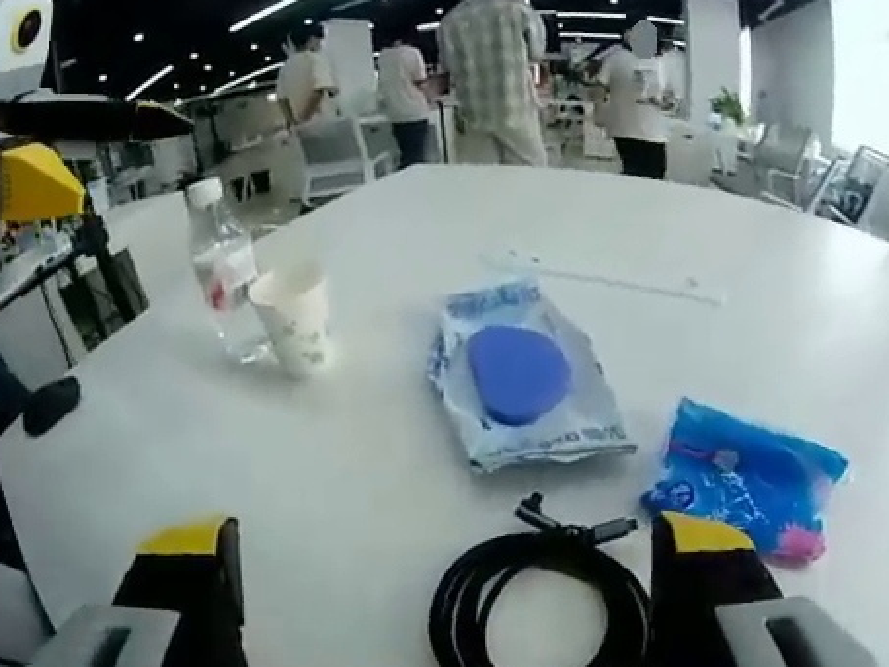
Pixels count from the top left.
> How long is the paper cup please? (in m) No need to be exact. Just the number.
0.09
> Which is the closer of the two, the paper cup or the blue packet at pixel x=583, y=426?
blue packet
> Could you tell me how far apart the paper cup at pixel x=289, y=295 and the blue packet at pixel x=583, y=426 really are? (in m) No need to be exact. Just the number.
0.25
